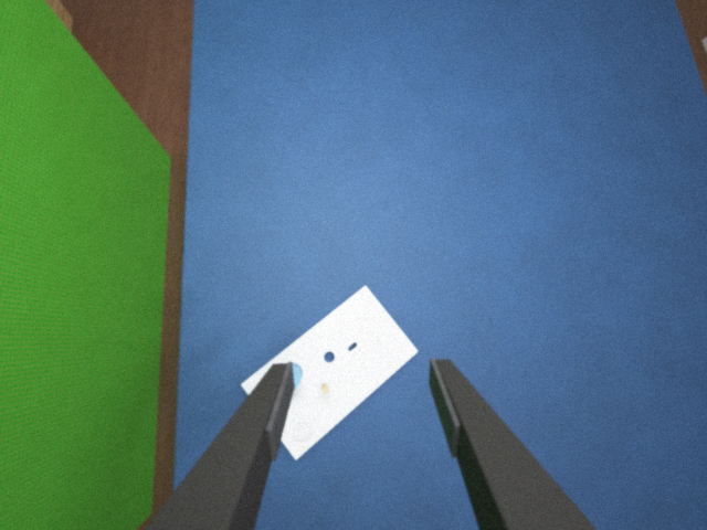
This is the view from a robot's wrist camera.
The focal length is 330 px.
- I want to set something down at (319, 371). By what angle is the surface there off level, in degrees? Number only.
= 0
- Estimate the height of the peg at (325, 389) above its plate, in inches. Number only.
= 1
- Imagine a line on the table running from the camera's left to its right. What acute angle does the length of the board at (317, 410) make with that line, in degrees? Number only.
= 39
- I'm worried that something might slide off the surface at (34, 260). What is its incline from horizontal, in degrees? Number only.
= 90
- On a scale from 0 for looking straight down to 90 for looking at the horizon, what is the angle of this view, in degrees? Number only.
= 14
